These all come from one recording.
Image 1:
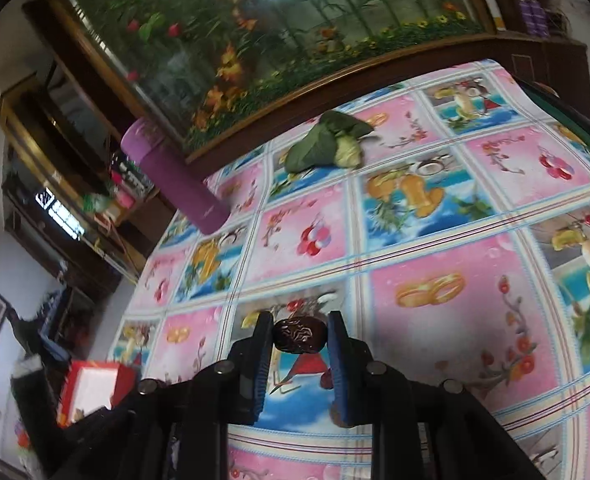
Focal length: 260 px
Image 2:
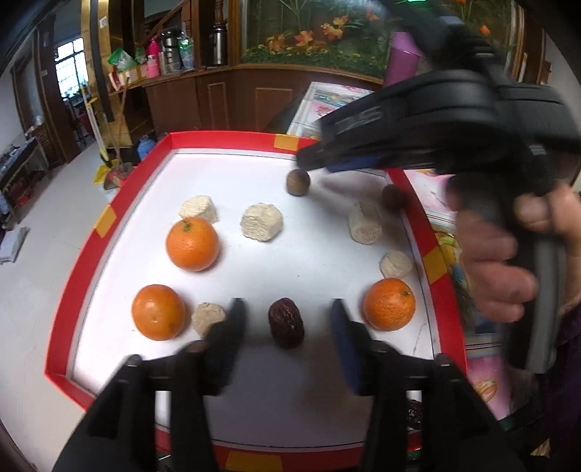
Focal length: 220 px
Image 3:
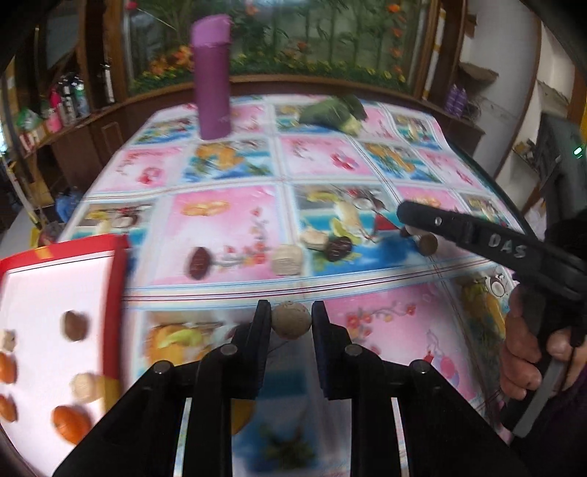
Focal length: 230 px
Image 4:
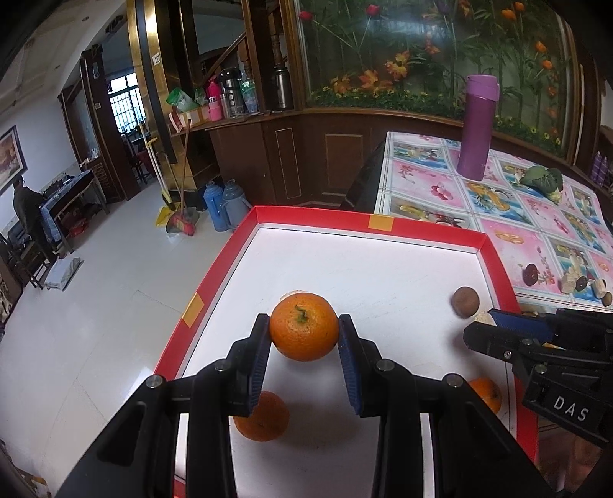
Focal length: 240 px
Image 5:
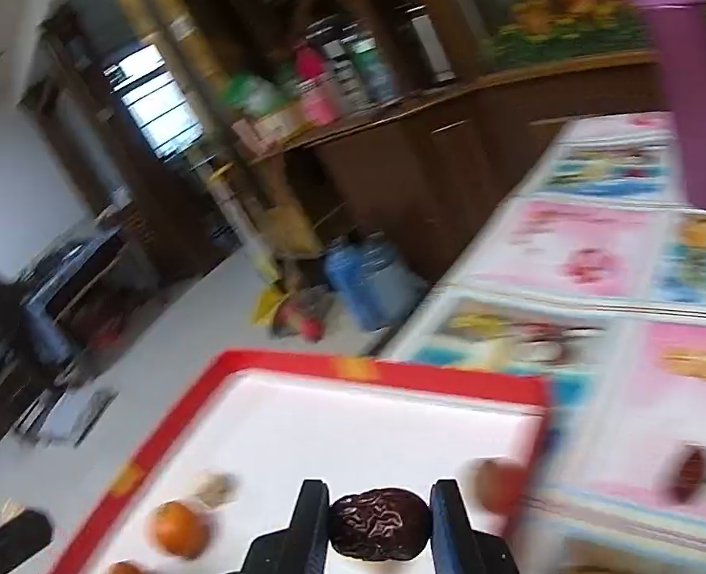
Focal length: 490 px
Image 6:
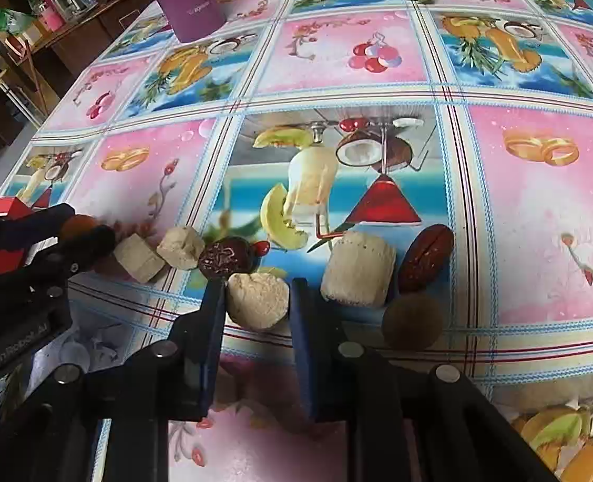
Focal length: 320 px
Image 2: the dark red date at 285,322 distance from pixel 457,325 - 5 inches
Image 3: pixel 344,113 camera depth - 14 inches
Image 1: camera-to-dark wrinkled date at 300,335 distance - 4 inches
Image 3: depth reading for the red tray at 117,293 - 6 inches
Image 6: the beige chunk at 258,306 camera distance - 5 inches
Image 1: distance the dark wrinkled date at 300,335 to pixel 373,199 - 8 inches
